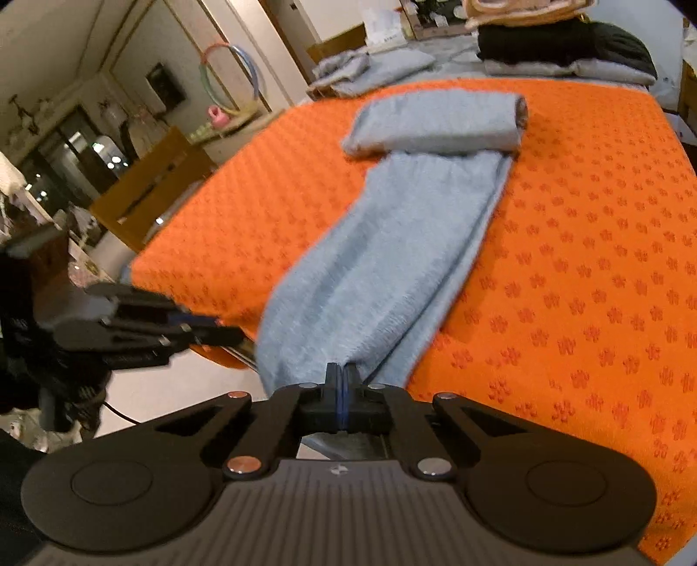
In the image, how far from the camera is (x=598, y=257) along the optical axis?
0.17m

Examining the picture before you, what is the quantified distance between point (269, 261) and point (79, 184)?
5839 millimetres

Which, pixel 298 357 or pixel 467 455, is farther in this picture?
pixel 298 357

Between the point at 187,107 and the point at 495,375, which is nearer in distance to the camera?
the point at 495,375

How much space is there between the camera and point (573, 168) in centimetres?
23.2

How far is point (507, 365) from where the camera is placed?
16.8 cm

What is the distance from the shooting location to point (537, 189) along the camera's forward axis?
23.7 cm

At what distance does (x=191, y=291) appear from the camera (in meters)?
0.37

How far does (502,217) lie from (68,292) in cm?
35.7

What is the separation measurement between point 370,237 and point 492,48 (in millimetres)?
451

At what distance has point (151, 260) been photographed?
503 millimetres

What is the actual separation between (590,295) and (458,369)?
10.3 cm

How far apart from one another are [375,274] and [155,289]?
35.7 centimetres

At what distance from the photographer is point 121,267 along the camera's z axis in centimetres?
221.1

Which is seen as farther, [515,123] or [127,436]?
[515,123]

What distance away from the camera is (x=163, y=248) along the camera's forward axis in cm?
50.6

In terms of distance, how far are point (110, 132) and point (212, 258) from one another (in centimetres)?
597.4

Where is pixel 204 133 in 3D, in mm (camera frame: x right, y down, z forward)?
(-1592, -1868, 3195)

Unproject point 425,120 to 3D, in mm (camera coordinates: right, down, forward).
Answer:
(91, -188, 308)

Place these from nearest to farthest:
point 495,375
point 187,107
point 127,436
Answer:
point 127,436 → point 495,375 → point 187,107

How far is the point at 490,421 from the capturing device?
74 millimetres

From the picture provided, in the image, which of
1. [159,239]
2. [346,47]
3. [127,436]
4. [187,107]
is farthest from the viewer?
[187,107]

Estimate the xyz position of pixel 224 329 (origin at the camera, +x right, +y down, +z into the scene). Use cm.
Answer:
(-9.1, 2.8, 24.0)
